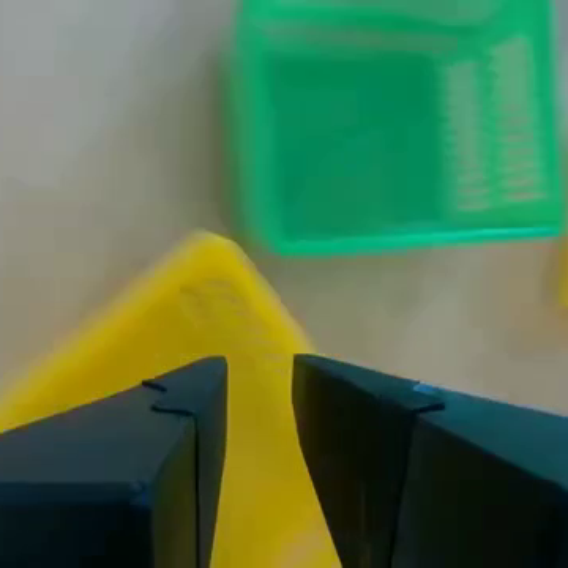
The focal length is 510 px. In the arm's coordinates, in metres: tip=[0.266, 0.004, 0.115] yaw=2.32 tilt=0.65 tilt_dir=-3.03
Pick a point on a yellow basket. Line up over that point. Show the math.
Yellow basket: at (199, 310)
Going straight down, the gripper lands at: (255, 376)
Gap right in the image: about 0.035 m, ignoring height (the point only appears left of the landing spot because of the viewpoint)
Gap up in the image: about 0.027 m
Image right, in the arm's axes = (cos(yaw), sin(yaw)) = (cos(2.32), sin(2.32)) = (-0.681, 0.732)
Image up, in the arm's axes = (-sin(yaw), cos(yaw)) = (-0.732, -0.681)
Move = gap right * image right + gap up * image up = 0.035 * (-0.681, 0.732) + 0.027 * (-0.732, -0.681) = (-0.044, 0.007) m
Goal = tip + move = (0.266, 0.004) + (-0.044, 0.007) = (0.222, 0.011) m
Distance to move = sqrt((-0.044)^2 + 0.007^2) = 0.045 m
Lined up before the move (within 0.02 m)? 0.045 >= 0.02, so no
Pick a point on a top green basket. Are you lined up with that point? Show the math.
Top green basket: at (396, 109)
Going straight down, the gripper lands at: (255, 376)
Gap right in the image: about 0.149 m
Gap up in the image: about 0.143 m
Image right, in the arm's axes = (cos(yaw), sin(yaw)) = (cos(2.32), sin(2.32)) = (-0.681, 0.732)
Image up, in the arm's axes = (-sin(yaw), cos(yaw)) = (-0.732, -0.681)
Move = gap right * image right + gap up * image up = 0.149 * (-0.681, 0.732) + 0.143 * (-0.732, -0.681) = (-0.206, 0.012) m
Goal = tip + move = (0.266, 0.004) + (-0.206, 0.012) = (0.060, 0.016) m
Distance to move = sqrt((-0.206)^2 + 0.012^2) = 0.206 m
Lined up (within 0.02 m)? 0.206 >= 0.02, so no
